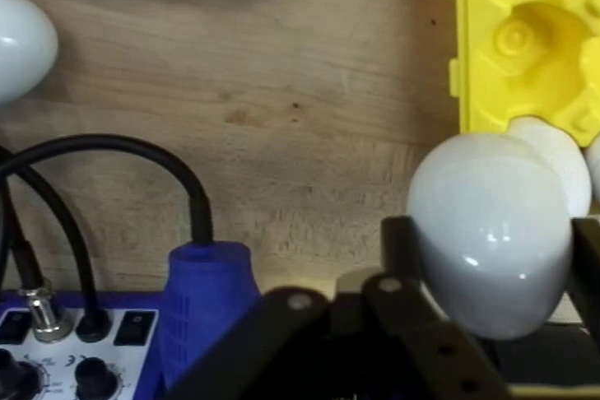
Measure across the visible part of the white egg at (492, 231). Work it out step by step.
Real size ~ 5.4 cm
Endpoints: (467, 134), (520, 336)
Size in the image = sqrt((520 - 467)**2 + (336 - 134)**2) = 209 px
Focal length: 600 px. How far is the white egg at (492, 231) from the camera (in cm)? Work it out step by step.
Distance = focal length * real size / size in the image = 600 * 5.4 / 209 = 15.5 cm
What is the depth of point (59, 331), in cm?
29.6
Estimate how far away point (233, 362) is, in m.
0.100
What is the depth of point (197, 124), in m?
0.267
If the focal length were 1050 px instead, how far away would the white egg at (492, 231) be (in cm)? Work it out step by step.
Distance = focal length * real size / size in the image = 1050 * 5.4 / 209 = 27.1 cm
